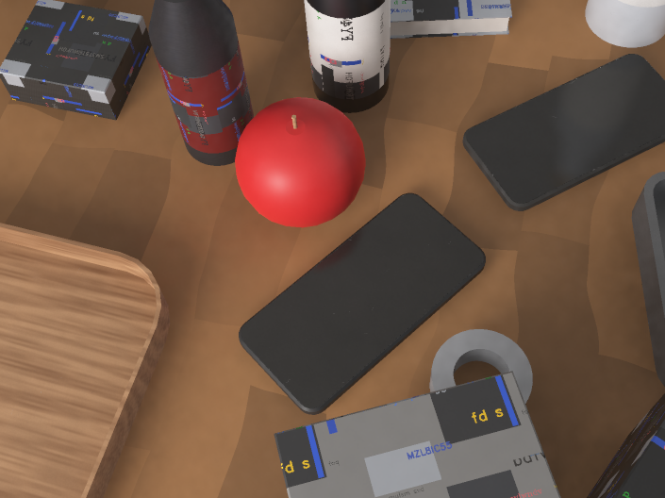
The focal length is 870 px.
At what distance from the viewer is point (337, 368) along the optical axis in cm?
51.1

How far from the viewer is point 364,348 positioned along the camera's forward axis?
1.692 feet

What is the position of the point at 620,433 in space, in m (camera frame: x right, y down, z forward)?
(0.162, 0.104, 0.493)

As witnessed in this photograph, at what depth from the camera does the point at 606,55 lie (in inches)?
24.51

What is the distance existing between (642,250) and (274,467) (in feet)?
0.844

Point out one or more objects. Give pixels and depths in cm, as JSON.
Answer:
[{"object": "phone", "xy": [576, 131], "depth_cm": 58.3}, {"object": "box", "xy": [76, 58], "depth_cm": 60.3}, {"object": "bottle", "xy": [200, 65], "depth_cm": 50.3}]

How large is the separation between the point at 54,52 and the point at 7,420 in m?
0.257

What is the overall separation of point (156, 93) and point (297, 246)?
0.165 metres

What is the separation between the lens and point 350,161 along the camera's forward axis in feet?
1.706

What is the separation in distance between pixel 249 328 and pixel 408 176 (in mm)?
150

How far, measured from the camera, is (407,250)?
54.6 cm

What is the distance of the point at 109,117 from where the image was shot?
0.613 meters

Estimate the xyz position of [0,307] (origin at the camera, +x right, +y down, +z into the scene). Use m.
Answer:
(-0.209, 0.036, 0.546)

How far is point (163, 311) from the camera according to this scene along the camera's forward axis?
20.56 inches

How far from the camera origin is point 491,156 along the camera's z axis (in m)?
0.576
